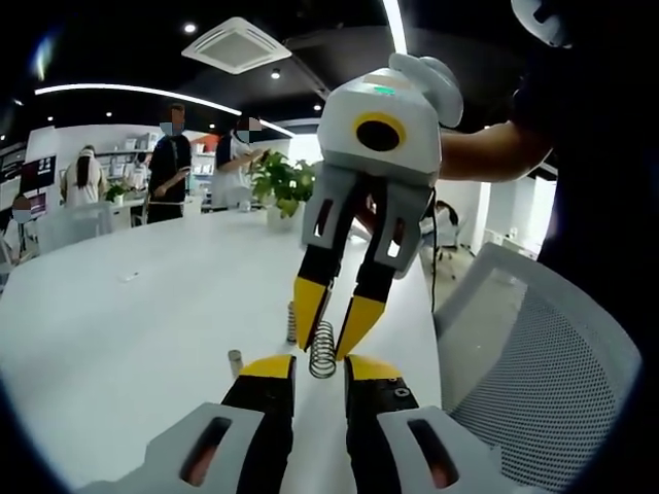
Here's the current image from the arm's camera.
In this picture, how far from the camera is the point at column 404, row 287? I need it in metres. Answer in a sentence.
The point at column 404, row 287 sits about 0.453 metres away.

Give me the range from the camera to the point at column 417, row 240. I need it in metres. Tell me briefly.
Roughly 0.135 metres from the viewpoint.

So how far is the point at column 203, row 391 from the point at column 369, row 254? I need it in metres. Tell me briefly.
Around 0.201 metres, point to point.

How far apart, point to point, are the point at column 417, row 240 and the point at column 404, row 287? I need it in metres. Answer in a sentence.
They're about 0.347 metres apart.

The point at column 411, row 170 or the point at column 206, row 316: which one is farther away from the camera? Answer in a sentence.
The point at column 206, row 316 is the more distant one.

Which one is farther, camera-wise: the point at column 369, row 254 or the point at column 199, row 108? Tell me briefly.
The point at column 199, row 108.

